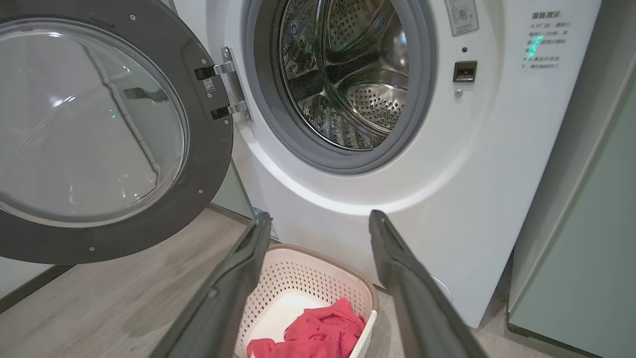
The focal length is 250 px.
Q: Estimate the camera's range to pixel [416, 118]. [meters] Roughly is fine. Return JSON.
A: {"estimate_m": 0.32}
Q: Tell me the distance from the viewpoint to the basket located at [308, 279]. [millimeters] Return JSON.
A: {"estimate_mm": 563}
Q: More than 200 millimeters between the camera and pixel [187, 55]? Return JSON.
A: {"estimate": true}
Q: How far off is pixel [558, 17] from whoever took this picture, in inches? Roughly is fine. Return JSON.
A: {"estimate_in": 7}
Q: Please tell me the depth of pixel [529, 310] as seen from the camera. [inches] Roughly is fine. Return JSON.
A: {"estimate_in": 14}
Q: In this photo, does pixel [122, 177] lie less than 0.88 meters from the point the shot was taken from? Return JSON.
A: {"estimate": true}
